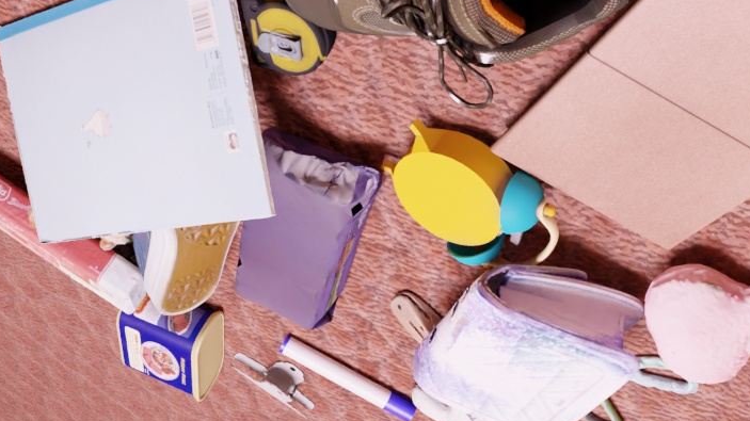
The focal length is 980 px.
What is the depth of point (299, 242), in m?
0.748
